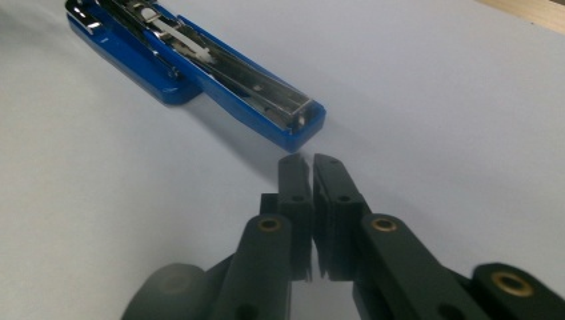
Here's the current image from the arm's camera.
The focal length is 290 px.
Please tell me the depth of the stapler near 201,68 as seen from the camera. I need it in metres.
0.145 m
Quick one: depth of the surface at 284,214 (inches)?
2.9 in
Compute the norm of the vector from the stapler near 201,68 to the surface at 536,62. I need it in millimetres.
227 mm
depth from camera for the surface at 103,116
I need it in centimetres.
16.9 cm
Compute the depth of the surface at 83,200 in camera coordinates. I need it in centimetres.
14.0 cm
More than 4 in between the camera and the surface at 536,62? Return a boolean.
true
